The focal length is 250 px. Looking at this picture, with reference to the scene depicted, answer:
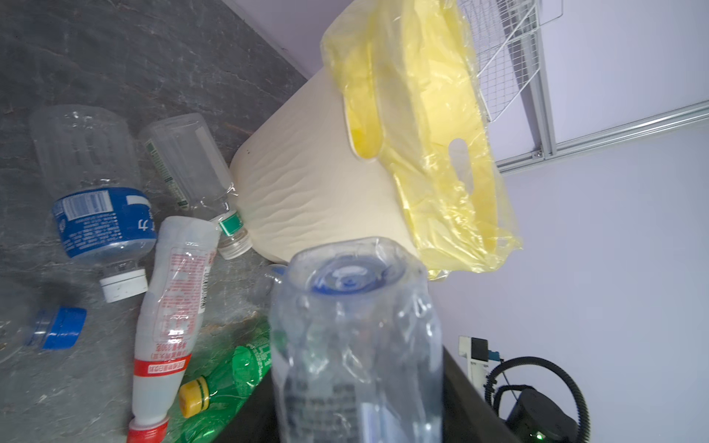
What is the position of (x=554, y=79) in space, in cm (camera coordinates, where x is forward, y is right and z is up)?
(52.5, 41.1, 27.2)

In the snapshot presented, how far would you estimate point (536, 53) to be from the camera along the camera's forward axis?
45.8 cm

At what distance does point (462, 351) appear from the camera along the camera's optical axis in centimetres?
40.7

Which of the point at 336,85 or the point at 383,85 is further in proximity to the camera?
the point at 336,85

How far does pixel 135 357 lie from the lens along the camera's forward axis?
23.8cm

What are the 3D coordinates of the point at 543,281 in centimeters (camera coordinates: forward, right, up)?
(67.1, 49.5, -15.9)

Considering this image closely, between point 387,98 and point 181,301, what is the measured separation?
261mm

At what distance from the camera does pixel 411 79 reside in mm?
157

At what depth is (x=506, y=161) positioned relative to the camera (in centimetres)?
79.1

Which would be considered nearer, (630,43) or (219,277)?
(219,277)

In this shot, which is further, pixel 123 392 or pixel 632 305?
pixel 632 305

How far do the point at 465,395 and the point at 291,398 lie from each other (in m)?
0.046

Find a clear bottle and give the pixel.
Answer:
(356,326)

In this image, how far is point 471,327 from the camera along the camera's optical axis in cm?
74.0

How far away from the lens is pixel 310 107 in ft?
0.752

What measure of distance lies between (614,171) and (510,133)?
27.2 centimetres

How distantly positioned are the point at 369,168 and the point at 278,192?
0.127 metres

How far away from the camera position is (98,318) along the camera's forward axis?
0.241 m
